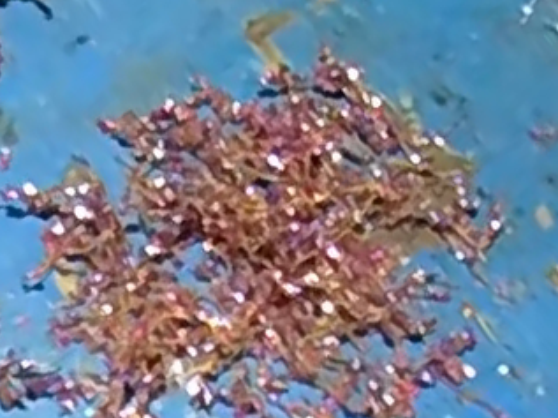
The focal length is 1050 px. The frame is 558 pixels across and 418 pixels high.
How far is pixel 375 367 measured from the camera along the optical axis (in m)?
0.423

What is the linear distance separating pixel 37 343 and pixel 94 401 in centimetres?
3.4

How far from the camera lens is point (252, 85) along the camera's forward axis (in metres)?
0.513

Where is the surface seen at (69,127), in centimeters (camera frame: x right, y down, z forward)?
(-9.7, -3.8, 48.0)

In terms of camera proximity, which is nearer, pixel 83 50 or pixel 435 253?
pixel 435 253

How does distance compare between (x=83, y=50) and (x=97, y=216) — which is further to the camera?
(x=83, y=50)

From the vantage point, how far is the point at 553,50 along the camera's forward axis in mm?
574

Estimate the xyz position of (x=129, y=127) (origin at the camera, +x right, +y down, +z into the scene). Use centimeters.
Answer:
(-6.9, -3.7, 47.9)

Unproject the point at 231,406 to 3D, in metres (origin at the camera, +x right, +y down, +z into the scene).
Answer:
(-0.018, 0.075, 0.400)

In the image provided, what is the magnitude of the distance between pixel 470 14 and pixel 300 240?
20.4cm

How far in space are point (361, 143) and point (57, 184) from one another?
14.3cm

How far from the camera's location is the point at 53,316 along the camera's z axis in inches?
16.22

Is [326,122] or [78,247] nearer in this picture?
[78,247]

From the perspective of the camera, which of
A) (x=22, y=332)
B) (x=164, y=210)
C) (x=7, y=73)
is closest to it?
(x=22, y=332)

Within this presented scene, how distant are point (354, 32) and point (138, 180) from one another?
0.161 meters

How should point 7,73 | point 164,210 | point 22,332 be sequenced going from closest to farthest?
point 22,332, point 164,210, point 7,73

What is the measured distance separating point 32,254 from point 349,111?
0.556 feet

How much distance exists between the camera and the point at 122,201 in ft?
1.498

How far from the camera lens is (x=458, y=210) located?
19.06 inches

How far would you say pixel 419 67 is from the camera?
54.9 centimetres

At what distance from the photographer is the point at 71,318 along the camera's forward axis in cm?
41.2

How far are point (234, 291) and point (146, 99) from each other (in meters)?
0.119

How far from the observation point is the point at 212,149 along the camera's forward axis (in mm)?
478
